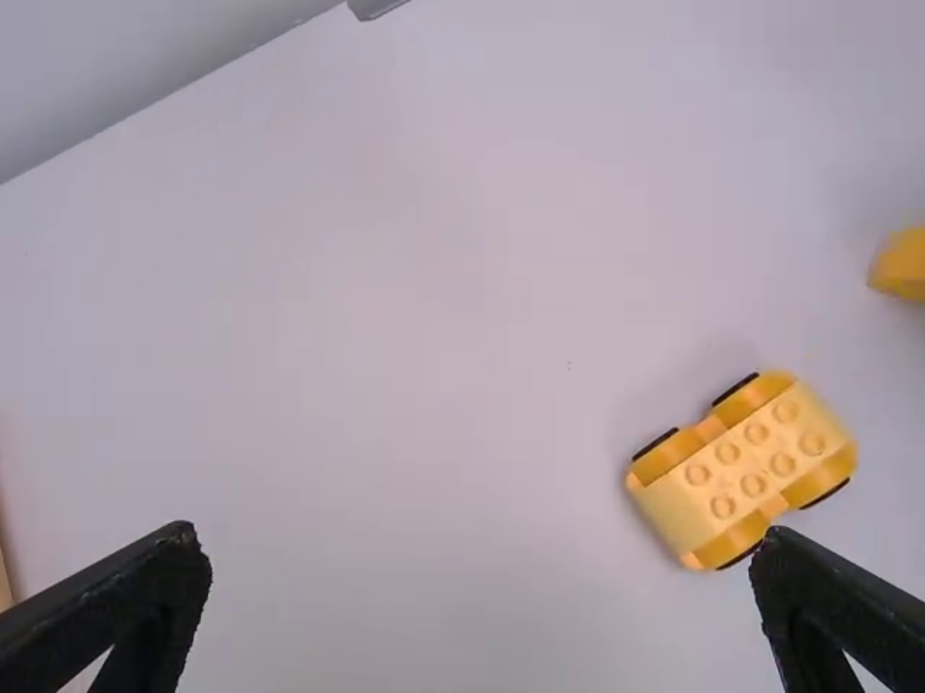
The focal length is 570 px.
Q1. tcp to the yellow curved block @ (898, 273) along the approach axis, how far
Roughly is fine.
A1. That'd be 20 cm.

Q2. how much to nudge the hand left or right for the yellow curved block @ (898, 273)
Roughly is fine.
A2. Close to 21 cm right.

